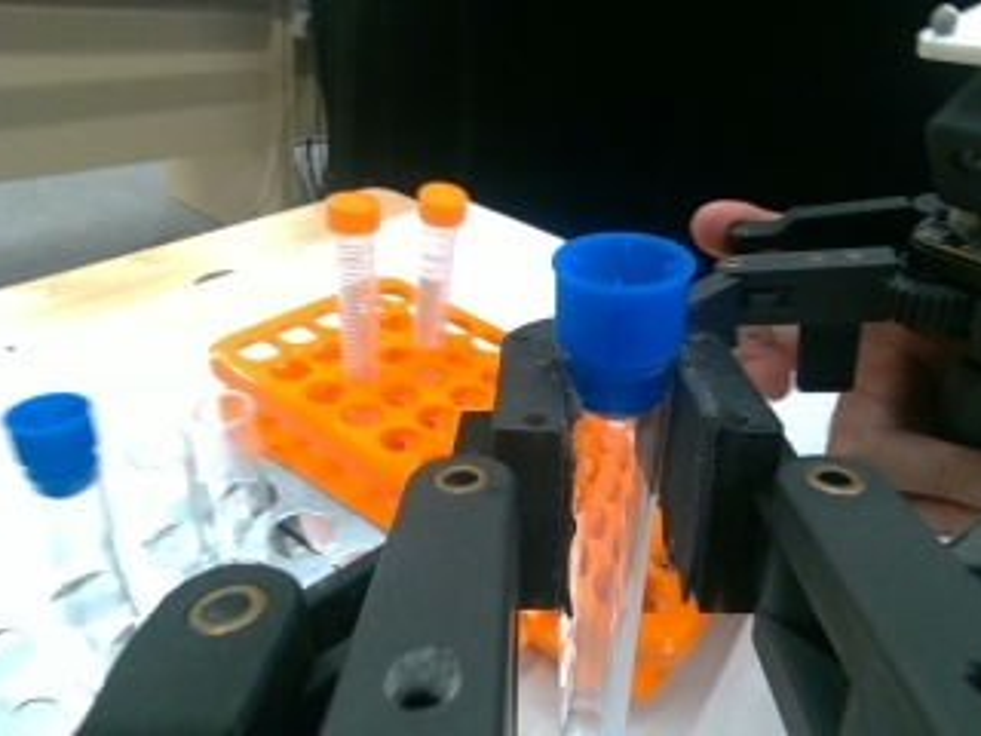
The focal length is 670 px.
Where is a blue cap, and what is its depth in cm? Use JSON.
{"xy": [623, 271], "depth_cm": 9.6}
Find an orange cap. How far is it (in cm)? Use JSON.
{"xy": [442, 197], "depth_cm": 28.6}
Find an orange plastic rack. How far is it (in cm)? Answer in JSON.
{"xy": [351, 433], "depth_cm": 26.9}
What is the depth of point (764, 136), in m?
1.03
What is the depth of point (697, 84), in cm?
106.9
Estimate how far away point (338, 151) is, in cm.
144.5
